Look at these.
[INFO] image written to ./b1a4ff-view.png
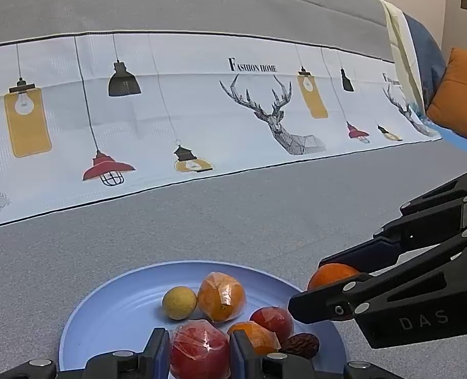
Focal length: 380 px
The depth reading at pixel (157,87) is 636 mm.
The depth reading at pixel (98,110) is 568 mm.
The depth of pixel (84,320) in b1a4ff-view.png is 246 mm.
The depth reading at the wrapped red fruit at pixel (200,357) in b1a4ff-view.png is 136 mm.
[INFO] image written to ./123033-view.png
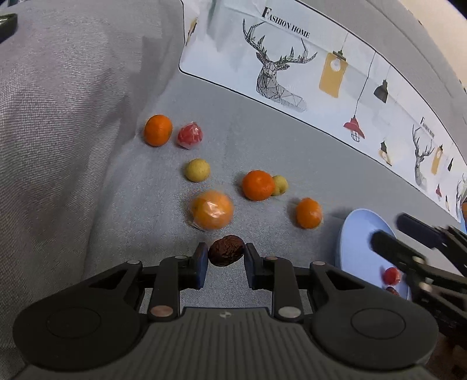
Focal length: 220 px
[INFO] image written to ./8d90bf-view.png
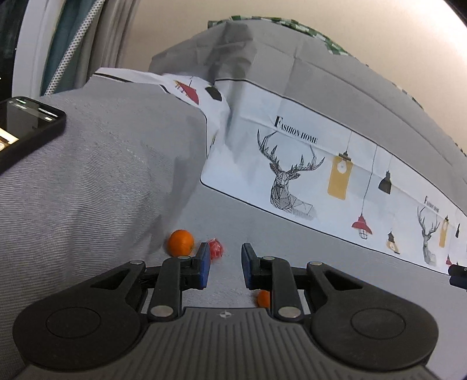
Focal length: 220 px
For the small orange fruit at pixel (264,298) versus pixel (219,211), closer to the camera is the small orange fruit at pixel (264,298).
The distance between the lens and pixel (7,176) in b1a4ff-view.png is 463 mm.
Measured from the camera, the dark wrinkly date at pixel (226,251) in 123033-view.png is 145 mm away.
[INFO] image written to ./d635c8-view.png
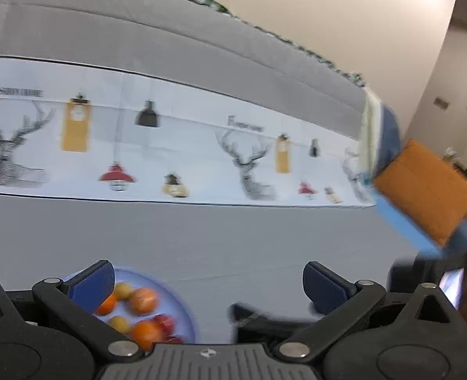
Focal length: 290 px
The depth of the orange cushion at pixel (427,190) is 1216 mm.
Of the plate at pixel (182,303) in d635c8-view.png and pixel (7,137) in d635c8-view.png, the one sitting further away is pixel (7,137) in d635c8-view.png.
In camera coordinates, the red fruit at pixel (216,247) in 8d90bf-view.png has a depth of 282 mm.
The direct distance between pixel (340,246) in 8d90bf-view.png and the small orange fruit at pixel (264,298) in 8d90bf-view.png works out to 272 mm.
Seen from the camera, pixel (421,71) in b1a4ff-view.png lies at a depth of 1311 mm.
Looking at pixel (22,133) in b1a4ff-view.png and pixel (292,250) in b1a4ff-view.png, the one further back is pixel (22,133) in b1a4ff-view.png.
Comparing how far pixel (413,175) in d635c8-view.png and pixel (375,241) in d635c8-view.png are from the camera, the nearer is pixel (375,241) in d635c8-view.png.
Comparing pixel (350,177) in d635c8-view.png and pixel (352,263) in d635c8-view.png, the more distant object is pixel (350,177) in d635c8-view.png.
